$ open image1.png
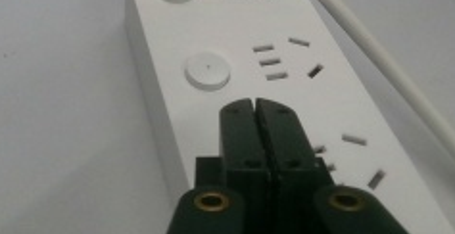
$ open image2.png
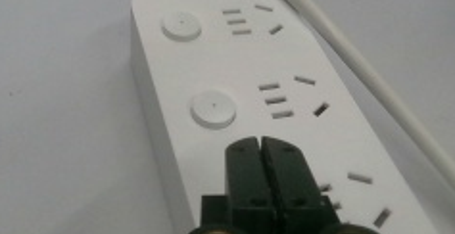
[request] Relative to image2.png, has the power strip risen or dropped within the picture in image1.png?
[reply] risen
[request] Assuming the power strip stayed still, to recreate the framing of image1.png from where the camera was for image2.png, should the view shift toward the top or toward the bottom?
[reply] toward the bottom
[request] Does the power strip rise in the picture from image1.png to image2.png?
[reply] no
